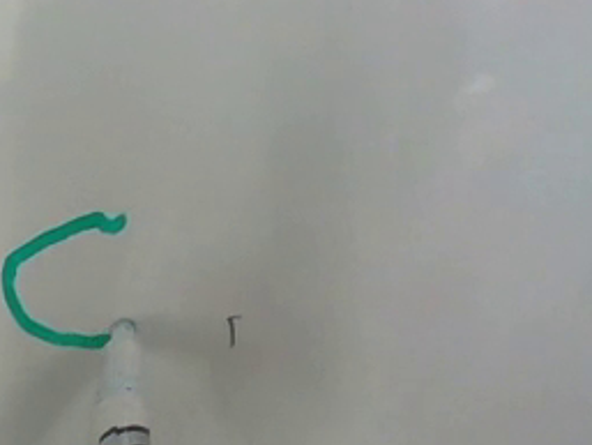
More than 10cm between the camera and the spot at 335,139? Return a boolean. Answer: true
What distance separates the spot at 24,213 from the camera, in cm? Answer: Close to 17.9cm.
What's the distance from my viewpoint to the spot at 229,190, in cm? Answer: 17.9cm, roughly.
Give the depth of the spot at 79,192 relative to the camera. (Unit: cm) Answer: That's 17.8cm.
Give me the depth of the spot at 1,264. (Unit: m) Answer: Roughly 0.184m from the viewpoint.
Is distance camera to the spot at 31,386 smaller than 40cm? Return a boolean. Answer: true
